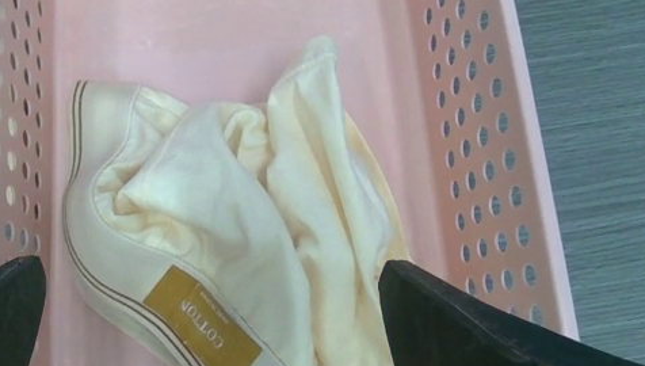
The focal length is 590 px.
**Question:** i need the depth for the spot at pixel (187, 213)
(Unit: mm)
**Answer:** Looks like 227 millimetres.

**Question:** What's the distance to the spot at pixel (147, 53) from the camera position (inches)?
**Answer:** The depth is 11.8 inches.

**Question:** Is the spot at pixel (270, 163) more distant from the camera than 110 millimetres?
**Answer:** yes

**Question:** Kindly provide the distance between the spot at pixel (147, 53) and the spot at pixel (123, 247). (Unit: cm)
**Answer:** Roughly 11.8 centimetres in a straight line.

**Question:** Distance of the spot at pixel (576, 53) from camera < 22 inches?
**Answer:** yes

